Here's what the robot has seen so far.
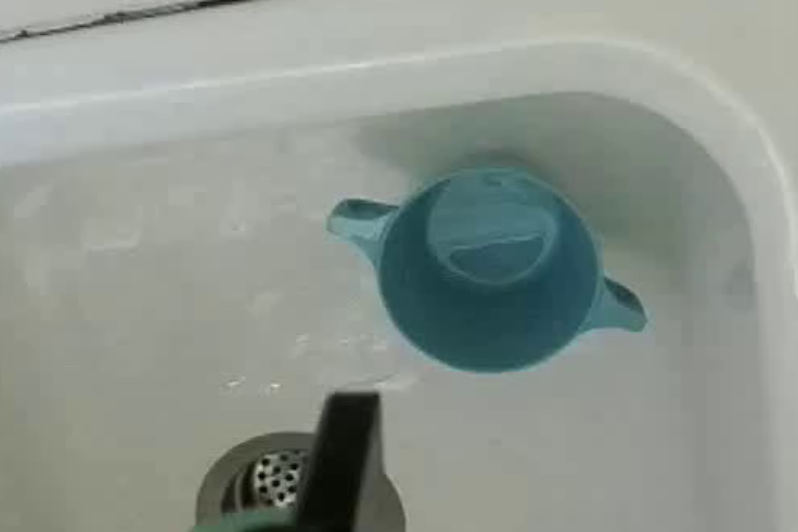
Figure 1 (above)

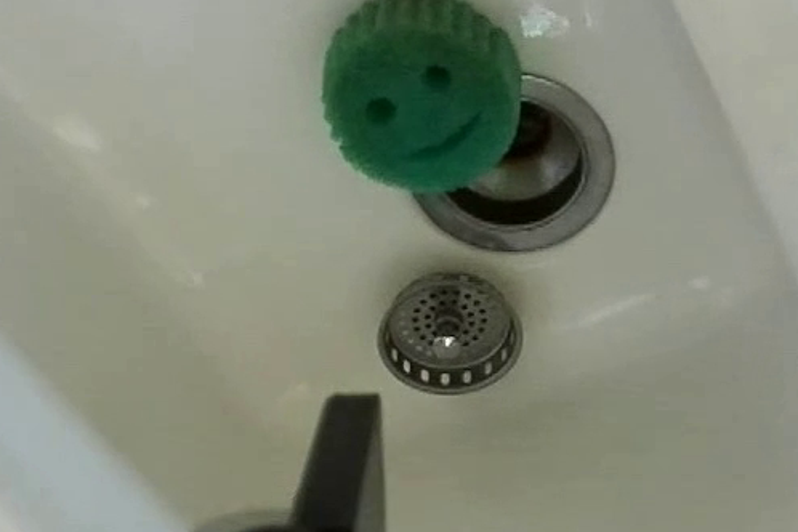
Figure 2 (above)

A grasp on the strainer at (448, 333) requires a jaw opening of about 8.1cm.
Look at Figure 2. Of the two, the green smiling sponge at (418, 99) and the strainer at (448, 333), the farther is the strainer.
